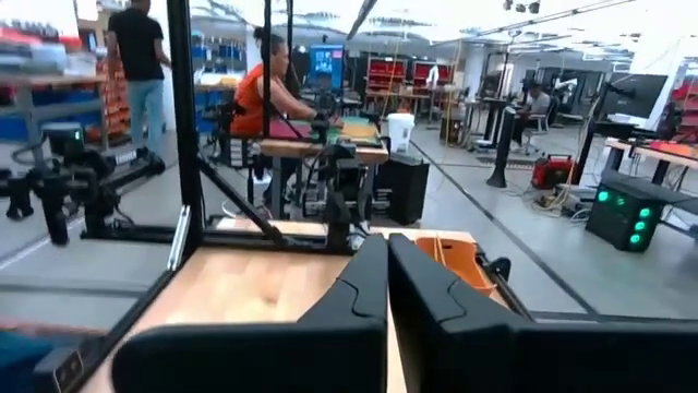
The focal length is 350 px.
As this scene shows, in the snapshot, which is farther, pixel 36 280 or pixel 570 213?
pixel 570 213

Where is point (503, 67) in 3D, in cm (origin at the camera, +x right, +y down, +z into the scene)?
(221.9, -182.4, 502.4)

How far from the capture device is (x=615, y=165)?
359.8cm

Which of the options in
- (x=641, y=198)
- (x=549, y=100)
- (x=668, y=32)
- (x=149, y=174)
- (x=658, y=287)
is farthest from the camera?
(x=549, y=100)

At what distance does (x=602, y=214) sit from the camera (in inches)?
129.73

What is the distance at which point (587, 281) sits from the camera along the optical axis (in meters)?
2.556

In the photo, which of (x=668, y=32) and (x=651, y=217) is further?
(x=668, y=32)

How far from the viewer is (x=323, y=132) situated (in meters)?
2.248

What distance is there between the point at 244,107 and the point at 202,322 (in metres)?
1.860

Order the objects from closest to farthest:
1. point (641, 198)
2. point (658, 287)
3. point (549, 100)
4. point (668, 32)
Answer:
point (658, 287), point (641, 198), point (668, 32), point (549, 100)

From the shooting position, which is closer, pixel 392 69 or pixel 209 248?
pixel 209 248

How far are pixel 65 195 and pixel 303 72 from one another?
301.5 cm

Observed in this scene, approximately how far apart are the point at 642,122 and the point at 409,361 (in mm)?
4496

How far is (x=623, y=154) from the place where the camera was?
352.2cm

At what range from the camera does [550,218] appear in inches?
144.71

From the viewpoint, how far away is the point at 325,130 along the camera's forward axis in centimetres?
229.6

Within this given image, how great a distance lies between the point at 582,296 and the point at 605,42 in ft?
12.477

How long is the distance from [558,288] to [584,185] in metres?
2.278

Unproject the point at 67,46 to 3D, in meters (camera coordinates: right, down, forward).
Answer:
(-2.890, -1.530, 3.614)

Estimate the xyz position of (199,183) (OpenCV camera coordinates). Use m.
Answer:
(-0.356, -0.027, 0.846)

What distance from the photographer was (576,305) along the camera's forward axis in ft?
7.440

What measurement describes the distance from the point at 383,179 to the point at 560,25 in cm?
363.9

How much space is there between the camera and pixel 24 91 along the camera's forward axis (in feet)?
10.410
